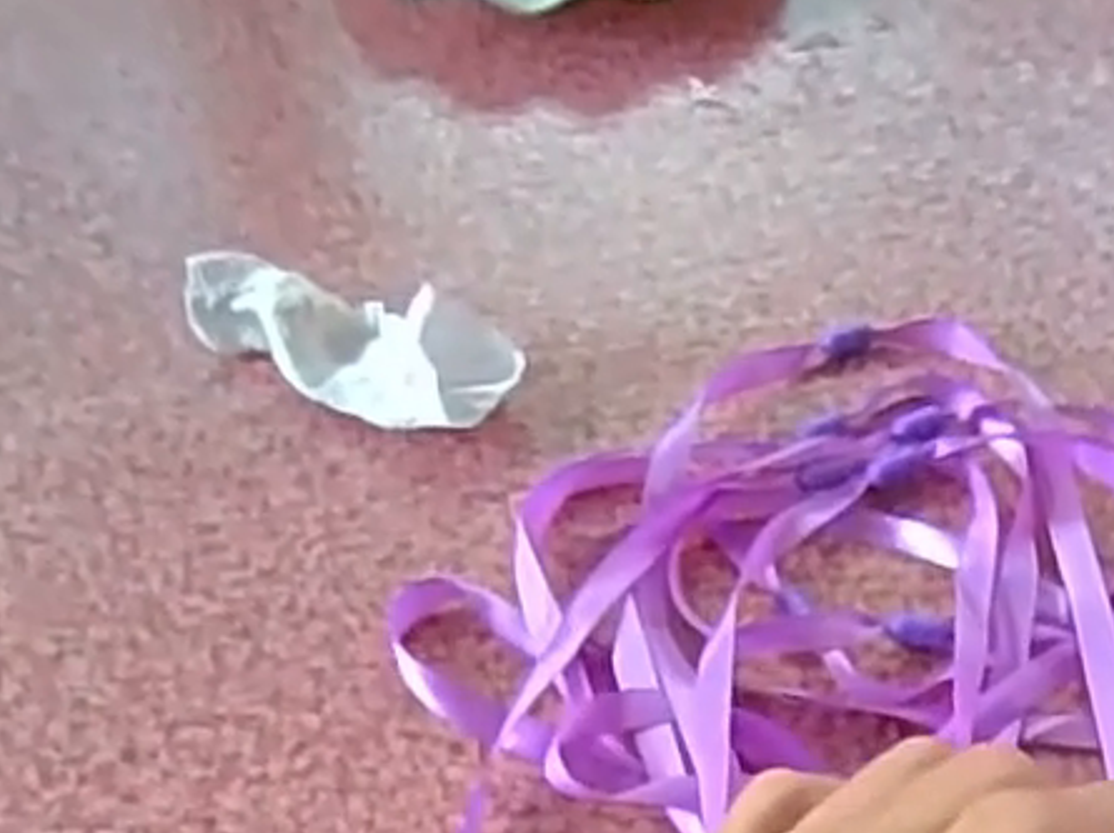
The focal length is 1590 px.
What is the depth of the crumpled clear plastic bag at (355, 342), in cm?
47.3
